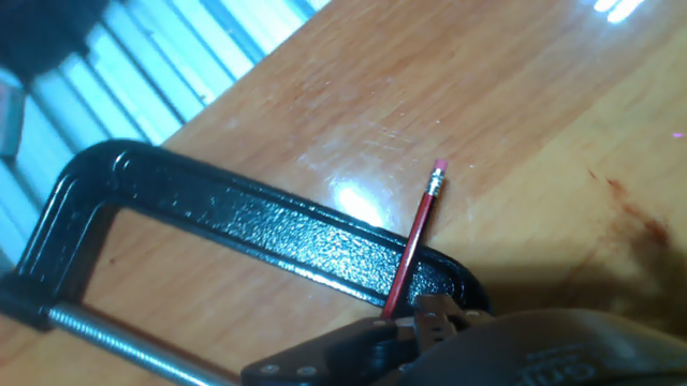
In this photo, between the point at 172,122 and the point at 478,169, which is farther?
the point at 172,122

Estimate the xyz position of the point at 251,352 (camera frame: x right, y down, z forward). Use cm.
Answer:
(-6.3, 10.1, 31.2)

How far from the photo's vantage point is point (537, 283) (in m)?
0.298

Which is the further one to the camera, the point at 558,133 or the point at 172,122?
the point at 172,122

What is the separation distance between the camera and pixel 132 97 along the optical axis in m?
0.340

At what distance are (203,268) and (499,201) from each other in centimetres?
19.6

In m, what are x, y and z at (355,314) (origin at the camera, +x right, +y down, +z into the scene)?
(0.003, 0.076, 0.307)

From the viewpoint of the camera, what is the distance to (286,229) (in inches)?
12.06

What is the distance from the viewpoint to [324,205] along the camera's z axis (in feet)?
1.036

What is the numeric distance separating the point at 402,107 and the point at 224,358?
0.199 m

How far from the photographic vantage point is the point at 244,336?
0.313m

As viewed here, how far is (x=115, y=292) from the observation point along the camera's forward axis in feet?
1.066

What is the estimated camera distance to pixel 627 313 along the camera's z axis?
0.291 m

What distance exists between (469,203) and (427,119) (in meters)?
0.060

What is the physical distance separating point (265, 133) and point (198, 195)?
60mm

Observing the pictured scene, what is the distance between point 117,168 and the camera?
1.045 feet

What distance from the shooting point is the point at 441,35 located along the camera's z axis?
0.319m

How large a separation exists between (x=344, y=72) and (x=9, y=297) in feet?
0.823

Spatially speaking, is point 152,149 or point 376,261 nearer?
point 376,261

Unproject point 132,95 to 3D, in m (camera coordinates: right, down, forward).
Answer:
(-0.152, -0.069, 0.340)

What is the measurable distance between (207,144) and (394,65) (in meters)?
0.136
